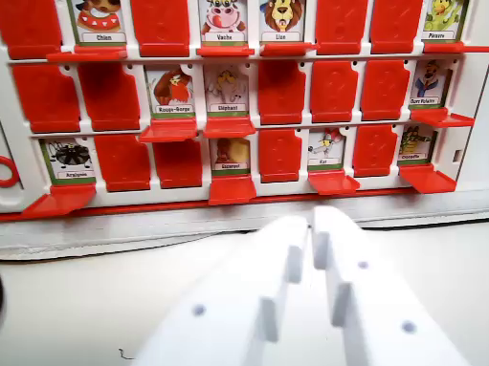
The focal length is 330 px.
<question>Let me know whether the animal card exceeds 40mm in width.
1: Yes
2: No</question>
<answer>2</answer>
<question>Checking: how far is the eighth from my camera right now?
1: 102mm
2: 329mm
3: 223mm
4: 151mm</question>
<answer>3</answer>
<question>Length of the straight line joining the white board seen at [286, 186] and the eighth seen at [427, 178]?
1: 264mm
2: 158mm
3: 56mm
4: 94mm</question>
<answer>4</answer>
